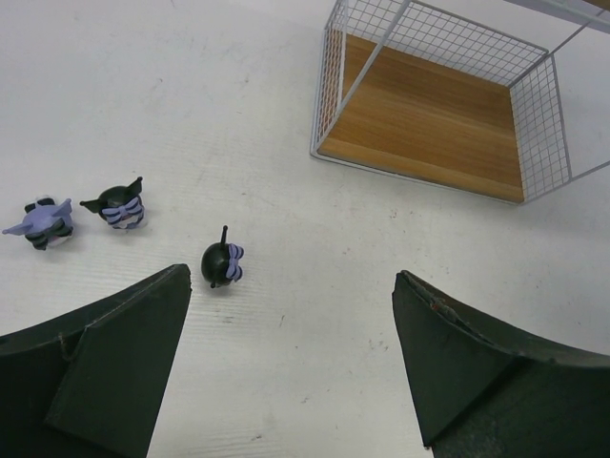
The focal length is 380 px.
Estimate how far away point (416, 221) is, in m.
0.447
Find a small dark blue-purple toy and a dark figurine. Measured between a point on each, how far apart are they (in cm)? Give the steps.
Small dark blue-purple toy: pixel (48, 226), depth: about 29.8 cm
Dark figurine: pixel (221, 269), depth: about 31.3 cm
Offset in the image plane: about 14.2 cm
Depth offset = 31.3 - 29.8 = 1.5 cm
Total distance = sqrt(offset in the image plane^2 + depth offset^2) = sqrt(14.2^2 + 1.5^2) = 14.3 cm
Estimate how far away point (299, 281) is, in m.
0.384
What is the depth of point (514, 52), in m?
0.576
